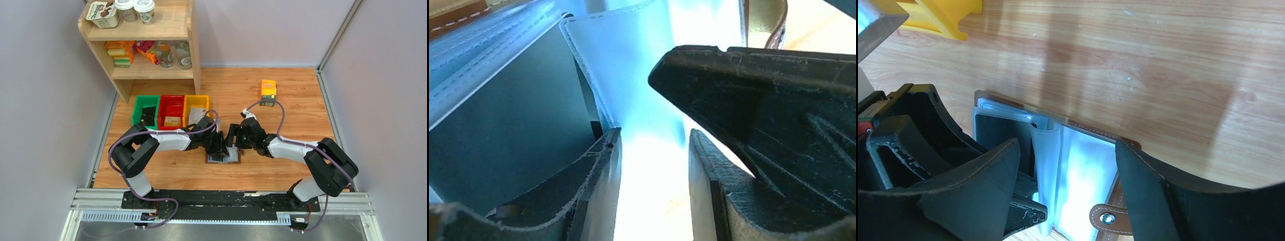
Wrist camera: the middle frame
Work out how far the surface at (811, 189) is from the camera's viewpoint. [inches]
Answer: That's 3.8 inches.
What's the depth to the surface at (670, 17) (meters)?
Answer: Approximately 0.135 meters.
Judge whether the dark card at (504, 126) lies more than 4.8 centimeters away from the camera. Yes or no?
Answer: yes
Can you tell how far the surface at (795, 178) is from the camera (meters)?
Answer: The depth is 0.096 meters.
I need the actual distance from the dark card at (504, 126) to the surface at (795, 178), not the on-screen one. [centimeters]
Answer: About 7.8 centimeters, straight-line.
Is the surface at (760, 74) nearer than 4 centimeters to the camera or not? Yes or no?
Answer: no
